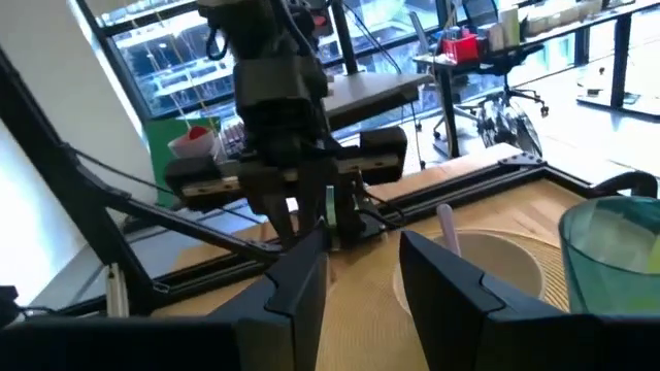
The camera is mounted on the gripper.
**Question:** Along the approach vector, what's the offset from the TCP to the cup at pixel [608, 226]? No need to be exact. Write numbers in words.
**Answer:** Fourteen centimetres

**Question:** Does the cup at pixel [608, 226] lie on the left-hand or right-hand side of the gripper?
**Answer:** Right

